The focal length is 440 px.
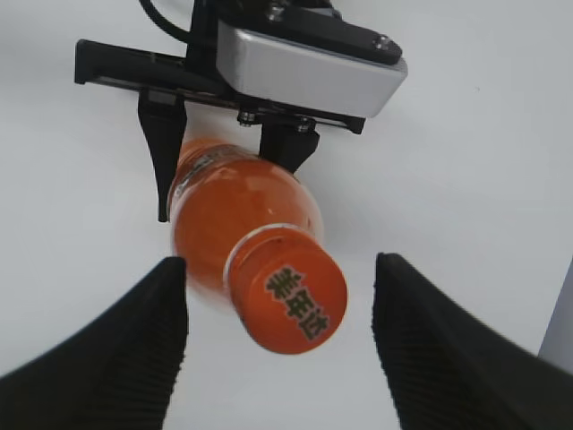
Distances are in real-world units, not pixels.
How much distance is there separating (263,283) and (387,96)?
0.342 ft

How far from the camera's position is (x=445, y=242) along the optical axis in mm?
405

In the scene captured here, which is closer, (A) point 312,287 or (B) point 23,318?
(A) point 312,287

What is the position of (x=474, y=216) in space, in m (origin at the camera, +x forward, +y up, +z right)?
(0.409, -0.017, 0.172)

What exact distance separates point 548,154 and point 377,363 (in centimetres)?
25.3

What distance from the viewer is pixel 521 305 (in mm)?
439

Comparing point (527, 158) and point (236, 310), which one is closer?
point (236, 310)

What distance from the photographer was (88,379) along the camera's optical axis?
2.64 inches

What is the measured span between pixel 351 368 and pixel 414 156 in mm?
198

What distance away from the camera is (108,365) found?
0.234ft

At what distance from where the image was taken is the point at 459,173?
39.8 centimetres

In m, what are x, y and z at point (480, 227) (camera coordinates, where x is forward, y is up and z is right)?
(0.412, -0.028, 0.179)

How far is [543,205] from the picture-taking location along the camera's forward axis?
0.428m

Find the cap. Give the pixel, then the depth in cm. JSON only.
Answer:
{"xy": [291, 300], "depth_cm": 11.5}

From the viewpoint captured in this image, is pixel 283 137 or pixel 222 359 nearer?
pixel 283 137

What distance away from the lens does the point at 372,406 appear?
40.9cm

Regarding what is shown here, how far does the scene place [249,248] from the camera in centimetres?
12.1

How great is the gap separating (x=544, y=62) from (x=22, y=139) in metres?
0.435
